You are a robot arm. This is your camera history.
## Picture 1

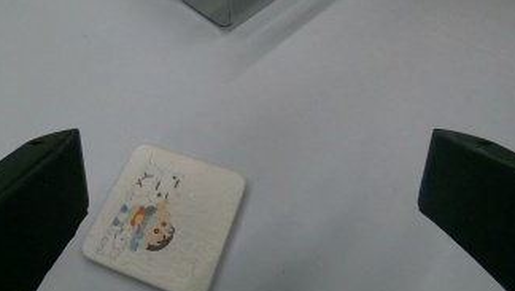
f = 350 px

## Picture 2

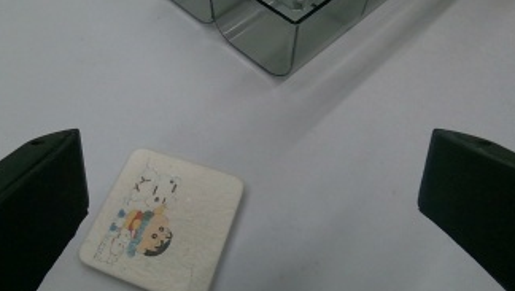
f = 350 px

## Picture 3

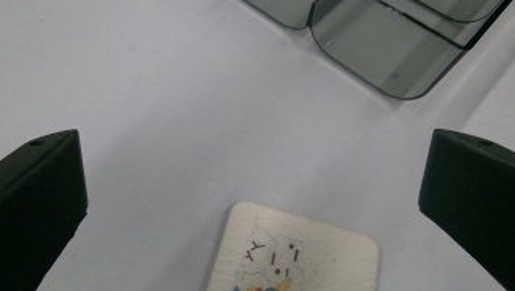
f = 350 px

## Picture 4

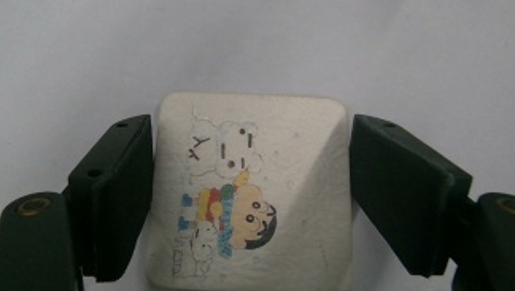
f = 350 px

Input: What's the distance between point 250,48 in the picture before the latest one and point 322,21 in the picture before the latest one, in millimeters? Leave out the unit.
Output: 38
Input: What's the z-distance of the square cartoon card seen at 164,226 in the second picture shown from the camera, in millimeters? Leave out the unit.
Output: 147
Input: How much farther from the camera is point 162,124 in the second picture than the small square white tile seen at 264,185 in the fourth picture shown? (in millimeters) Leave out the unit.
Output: 87
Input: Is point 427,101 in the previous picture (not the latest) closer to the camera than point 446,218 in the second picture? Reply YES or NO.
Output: NO
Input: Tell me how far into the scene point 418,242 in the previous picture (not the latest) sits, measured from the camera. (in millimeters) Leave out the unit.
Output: 140
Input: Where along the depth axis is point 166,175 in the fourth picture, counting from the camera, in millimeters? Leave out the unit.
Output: 88
